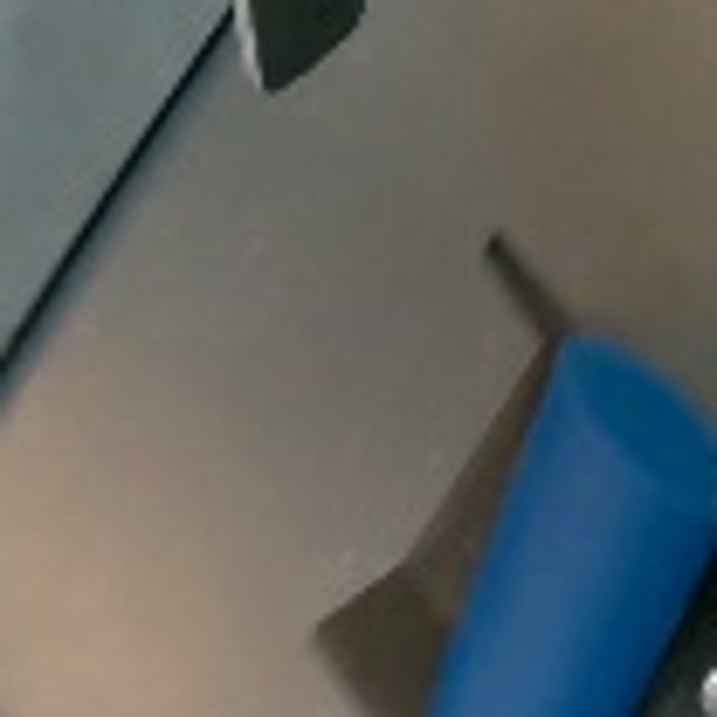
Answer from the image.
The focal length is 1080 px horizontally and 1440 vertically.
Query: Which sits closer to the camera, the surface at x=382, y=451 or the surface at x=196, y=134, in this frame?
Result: The surface at x=382, y=451.
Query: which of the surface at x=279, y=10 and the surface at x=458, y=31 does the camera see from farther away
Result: The surface at x=458, y=31.
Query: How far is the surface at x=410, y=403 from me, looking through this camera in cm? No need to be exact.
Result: 37 centimetres.
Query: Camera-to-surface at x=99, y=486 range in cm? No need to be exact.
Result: 42 centimetres.
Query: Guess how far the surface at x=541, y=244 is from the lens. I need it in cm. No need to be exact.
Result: 36 centimetres.
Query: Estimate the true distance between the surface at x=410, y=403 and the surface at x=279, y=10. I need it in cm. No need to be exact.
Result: 22 centimetres.
